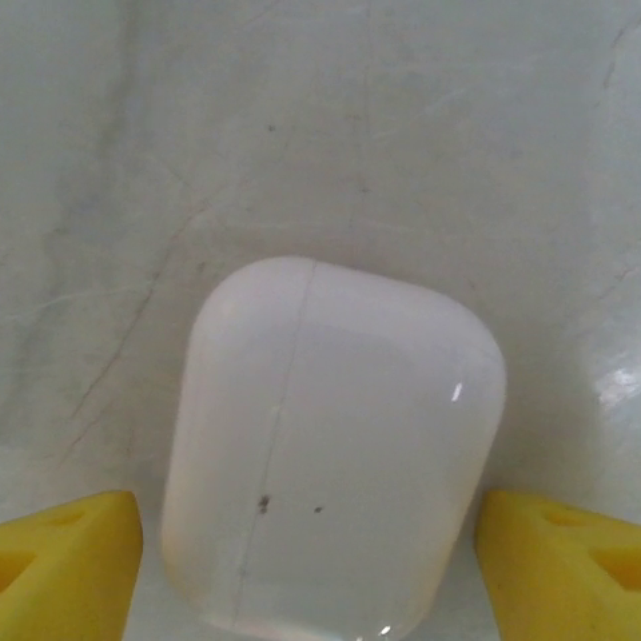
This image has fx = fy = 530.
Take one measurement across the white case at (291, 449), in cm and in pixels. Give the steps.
True size ≈ 4.2 cm
Endpoints: (178, 422), (471, 494)
Size in pixels = √((471 - 178)² + (494 - 422)²) = 302 px
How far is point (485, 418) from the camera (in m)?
0.071
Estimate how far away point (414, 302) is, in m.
0.069
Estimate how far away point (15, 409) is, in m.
0.094
